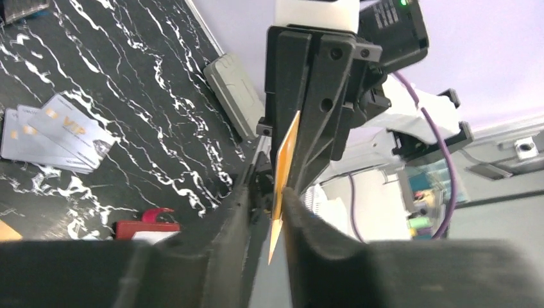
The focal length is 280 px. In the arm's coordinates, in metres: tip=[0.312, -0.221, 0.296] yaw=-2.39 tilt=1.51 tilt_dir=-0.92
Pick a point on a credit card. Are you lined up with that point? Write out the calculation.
Credit card: pixel (61, 122)
Spot straight below the gripper: (17, 253)
Error right in the image ≈ -0.023 m (measured in the arm's xy plane; from this camera angle, the point appears right of the landing spot)
Error up in the image ≈ 0.144 m
Image right, in the arm's axes = (cos(yaw), sin(yaw)) = (cos(-2.39), sin(-2.39)) = (-0.731, -0.683)
Image up, in the arm's axes = (-sin(yaw), cos(yaw)) = (0.683, -0.731)
Move = error right * image right + error up * image up = -0.023 * (-0.731, -0.683) + 0.144 * (0.683, -0.731) = (0.115, -0.090) m
Goal = tip + move = (0.312, -0.221) + (0.115, -0.090) = (0.427, -0.311) m
Length of the move = sqrt(0.115^2 + (-0.090)^2) = 0.146 m
Lined up (within 0.02 m)? 0.146 >= 0.02, so no
